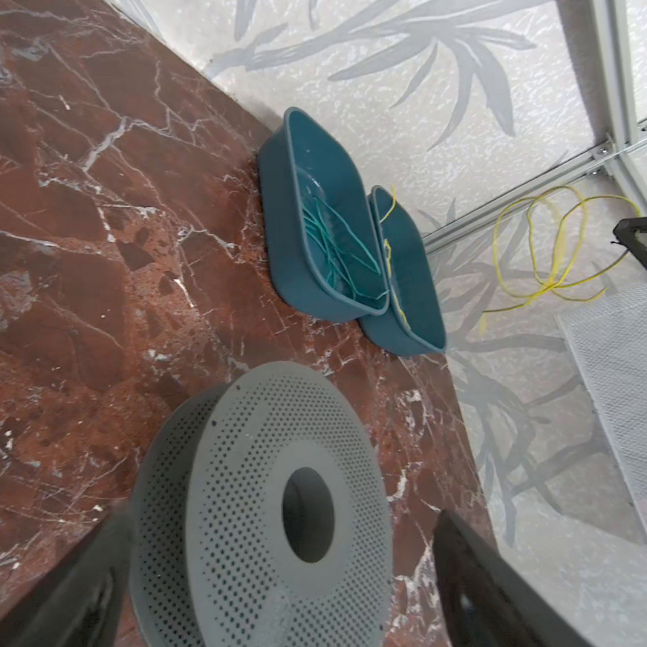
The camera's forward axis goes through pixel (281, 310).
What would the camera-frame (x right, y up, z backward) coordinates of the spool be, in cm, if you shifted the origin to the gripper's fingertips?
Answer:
(-1.3, -5.6, -14.0)
